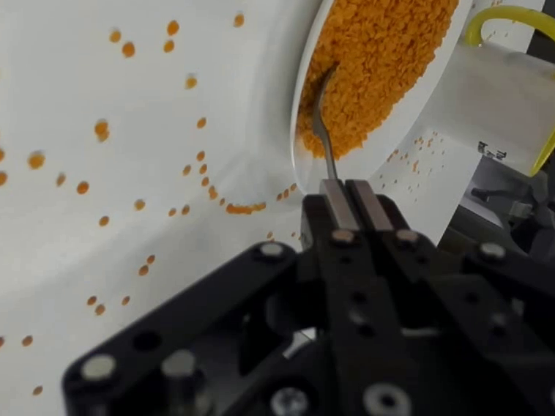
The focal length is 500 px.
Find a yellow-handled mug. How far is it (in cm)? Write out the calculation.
Location: (506, 99)
Endpoints: (480, 151), (548, 15)
Apparent span = √((548 − 480)² + (151 − 15)²) = 152 px
Real span ≈ 10.3 cm
Depth = focal length × real span ÷ apparent span = 500 × 10.3 ÷ 152 = 33.9 cm
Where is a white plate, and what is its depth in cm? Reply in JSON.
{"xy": [359, 162], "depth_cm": 32.5}
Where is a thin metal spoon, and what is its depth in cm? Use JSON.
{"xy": [321, 131], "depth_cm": 23.8}
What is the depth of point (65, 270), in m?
0.18
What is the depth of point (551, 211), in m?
1.12
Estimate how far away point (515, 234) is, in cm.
159.4
